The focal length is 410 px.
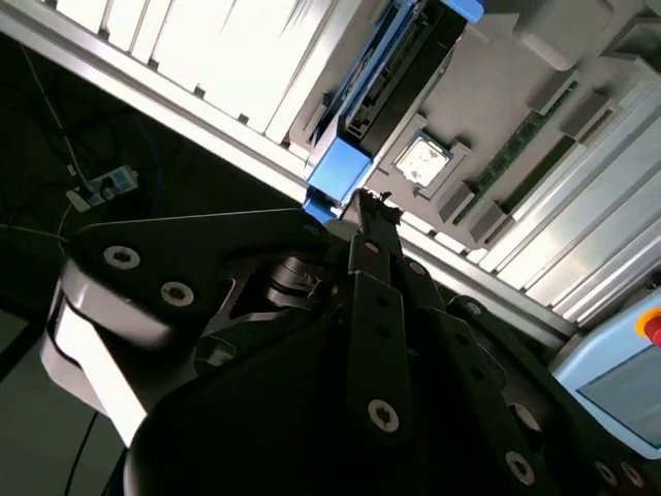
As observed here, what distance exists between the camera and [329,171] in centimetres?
19.2

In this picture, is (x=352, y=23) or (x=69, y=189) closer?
(x=352, y=23)

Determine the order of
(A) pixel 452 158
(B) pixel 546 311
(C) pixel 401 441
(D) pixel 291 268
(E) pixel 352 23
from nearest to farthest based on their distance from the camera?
(C) pixel 401 441, (D) pixel 291 268, (E) pixel 352 23, (A) pixel 452 158, (B) pixel 546 311

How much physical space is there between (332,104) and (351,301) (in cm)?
22.9

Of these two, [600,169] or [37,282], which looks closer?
[600,169]

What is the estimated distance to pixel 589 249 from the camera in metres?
0.388

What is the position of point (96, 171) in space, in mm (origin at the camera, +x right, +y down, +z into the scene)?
(-693, -224, 1209)

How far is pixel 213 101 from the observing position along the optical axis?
1.081ft

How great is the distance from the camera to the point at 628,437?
0.471 metres

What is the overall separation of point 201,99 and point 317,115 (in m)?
0.102

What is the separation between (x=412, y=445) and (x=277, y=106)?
308mm

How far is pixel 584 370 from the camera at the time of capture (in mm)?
419

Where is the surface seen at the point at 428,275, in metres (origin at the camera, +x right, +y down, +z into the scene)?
(0.031, 0.009, 0.128)

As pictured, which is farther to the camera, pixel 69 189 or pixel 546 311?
pixel 69 189

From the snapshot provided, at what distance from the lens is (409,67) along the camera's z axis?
0.564 feet

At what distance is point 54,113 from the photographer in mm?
1132

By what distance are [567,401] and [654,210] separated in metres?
0.368

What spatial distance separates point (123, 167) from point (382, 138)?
120.3cm

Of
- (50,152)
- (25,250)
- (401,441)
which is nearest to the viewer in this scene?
(401,441)

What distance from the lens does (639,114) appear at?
32.6cm

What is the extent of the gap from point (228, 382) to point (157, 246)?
3.3cm

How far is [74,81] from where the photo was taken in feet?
3.588

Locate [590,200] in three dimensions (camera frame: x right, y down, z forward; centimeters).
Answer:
(23.5, -4.0, 36.4)
